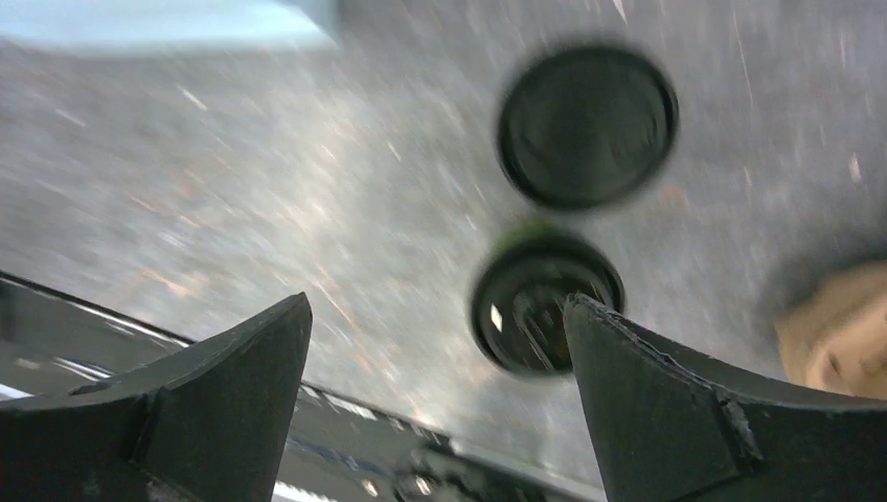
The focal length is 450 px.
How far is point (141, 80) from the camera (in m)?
0.351
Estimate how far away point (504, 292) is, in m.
0.243
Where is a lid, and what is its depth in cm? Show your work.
Position in the image: (589, 110)
Endpoints: (587, 46), (587, 206)
Apparent size = 206 − 46 = 160 px
Actual size ≈ 7.6 cm
Depth = focal length × actual size / apparent size = 450 × 7.6 / 160 = 21.4 cm
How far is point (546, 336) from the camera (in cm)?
24.8
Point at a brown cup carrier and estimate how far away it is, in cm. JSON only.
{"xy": [833, 329], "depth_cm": 28.5}
